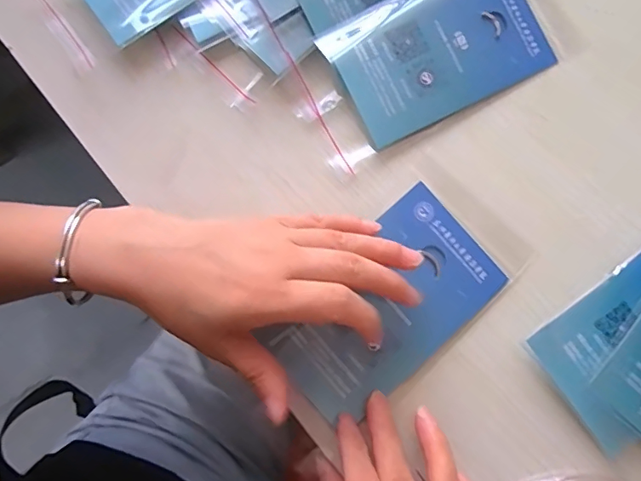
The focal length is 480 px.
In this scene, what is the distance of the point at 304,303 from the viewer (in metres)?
0.229

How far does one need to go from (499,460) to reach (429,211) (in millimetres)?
148

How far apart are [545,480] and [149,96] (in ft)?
1.091

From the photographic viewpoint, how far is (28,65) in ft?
1.096

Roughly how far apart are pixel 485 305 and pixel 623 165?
0.128m

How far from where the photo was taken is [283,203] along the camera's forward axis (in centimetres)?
28.0

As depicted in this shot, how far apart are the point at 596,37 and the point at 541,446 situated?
264 millimetres

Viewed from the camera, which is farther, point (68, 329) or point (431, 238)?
point (68, 329)

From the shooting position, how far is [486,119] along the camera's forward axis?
0.309 metres

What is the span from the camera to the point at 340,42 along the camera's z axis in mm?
304

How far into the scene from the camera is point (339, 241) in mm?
256

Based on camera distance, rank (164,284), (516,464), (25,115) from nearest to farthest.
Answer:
(164,284)
(516,464)
(25,115)

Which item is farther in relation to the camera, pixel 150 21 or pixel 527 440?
pixel 150 21

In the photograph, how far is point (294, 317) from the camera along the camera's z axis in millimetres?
231

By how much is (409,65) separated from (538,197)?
0.384 ft

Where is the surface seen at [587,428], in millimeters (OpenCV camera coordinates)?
(151, 106, 274)

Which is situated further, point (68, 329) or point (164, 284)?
point (68, 329)

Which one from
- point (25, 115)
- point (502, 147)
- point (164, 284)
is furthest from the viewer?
point (25, 115)

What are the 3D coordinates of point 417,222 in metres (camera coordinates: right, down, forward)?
(0.059, -0.011, 0.291)

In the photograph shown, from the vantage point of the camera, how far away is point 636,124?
308mm

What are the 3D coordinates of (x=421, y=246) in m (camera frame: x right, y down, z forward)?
(0.061, 0.004, 0.291)

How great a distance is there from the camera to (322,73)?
311 millimetres

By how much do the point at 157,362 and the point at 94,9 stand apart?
337 mm
